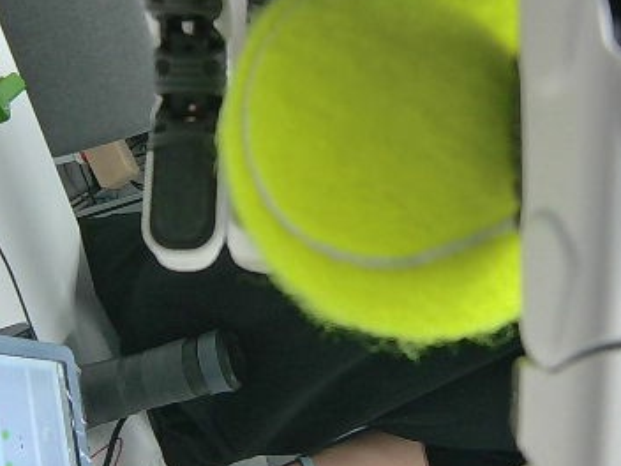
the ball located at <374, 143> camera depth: 0.11 m
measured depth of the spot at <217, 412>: 1.09 m
